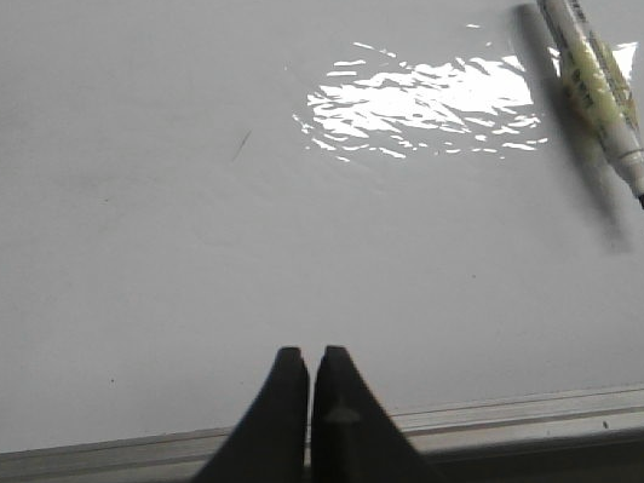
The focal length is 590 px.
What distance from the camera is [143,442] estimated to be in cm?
24.5

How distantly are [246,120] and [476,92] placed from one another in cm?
11.3

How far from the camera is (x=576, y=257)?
0.877 ft

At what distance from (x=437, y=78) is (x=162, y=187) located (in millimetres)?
143

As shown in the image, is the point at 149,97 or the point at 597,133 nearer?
the point at 597,133

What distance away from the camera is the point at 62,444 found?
0.809 ft

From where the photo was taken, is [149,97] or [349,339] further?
[149,97]

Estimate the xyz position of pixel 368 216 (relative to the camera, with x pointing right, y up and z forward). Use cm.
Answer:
(2.1, 1.2, 27.4)

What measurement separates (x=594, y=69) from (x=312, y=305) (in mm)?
161

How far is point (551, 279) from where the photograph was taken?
0.27 metres

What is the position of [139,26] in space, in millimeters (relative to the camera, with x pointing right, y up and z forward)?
(-93, 110, 301)

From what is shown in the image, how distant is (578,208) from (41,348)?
0.24 metres

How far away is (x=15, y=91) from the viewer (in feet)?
0.95

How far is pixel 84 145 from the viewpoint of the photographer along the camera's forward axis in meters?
0.28

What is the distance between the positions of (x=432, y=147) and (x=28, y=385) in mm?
207

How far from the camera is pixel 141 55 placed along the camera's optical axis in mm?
296

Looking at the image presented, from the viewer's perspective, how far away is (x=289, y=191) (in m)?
0.28

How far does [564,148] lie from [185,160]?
0.585 ft

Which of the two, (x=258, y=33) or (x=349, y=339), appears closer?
(x=349, y=339)

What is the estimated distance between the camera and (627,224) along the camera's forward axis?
271 millimetres

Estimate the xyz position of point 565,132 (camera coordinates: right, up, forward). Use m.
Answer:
(0.115, 0.052, 0.284)
